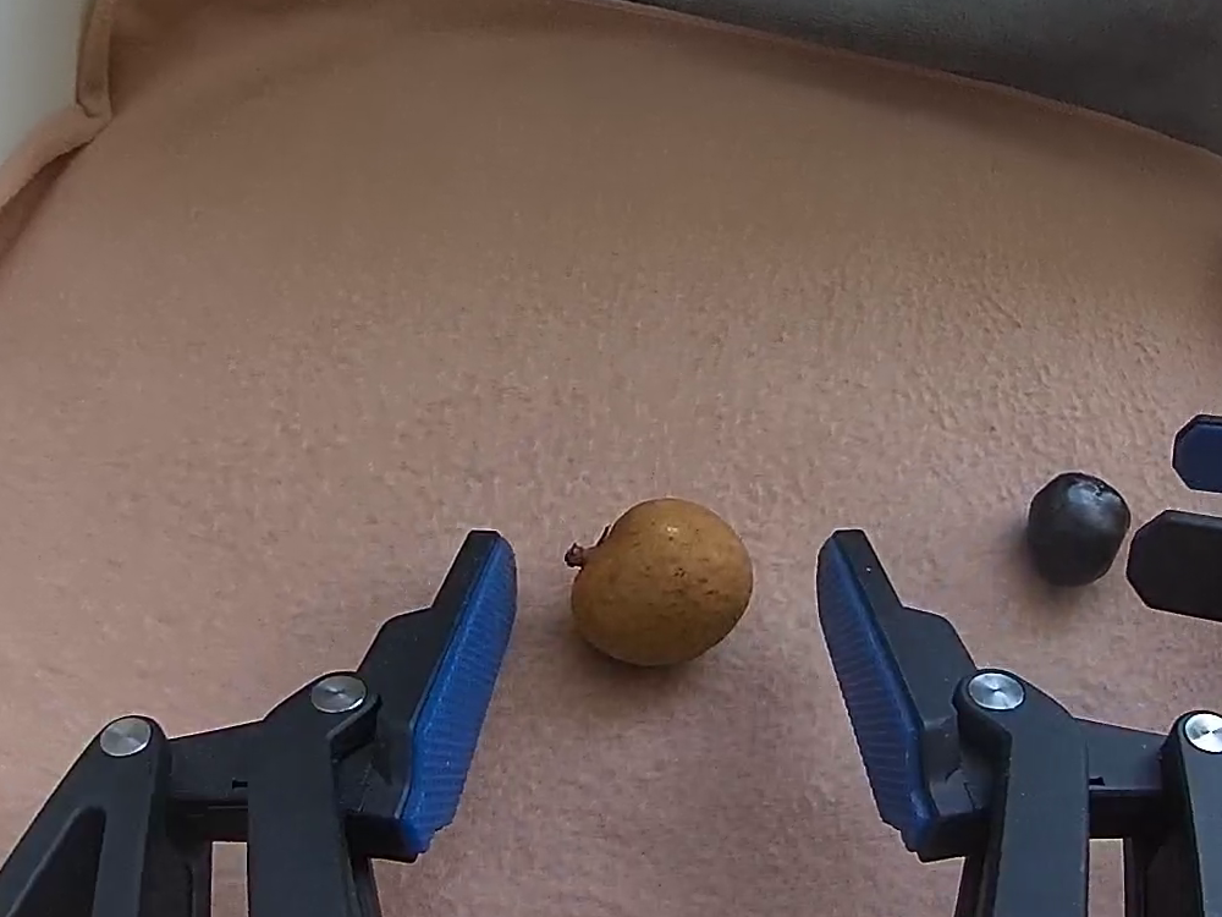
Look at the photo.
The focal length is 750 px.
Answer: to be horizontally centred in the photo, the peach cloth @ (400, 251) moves right.
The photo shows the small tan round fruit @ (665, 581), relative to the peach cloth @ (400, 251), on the right.
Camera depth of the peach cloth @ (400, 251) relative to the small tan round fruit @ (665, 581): farther.
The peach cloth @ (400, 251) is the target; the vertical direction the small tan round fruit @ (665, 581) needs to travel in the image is up.
